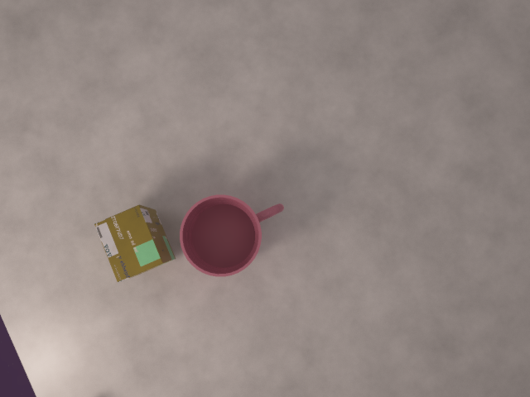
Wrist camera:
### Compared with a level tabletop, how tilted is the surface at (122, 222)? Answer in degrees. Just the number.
0

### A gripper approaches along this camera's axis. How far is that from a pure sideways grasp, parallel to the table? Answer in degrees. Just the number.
83

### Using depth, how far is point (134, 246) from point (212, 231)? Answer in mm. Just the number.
116

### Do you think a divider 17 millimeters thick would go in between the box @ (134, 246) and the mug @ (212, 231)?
yes

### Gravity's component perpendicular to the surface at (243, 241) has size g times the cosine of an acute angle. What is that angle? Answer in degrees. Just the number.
0

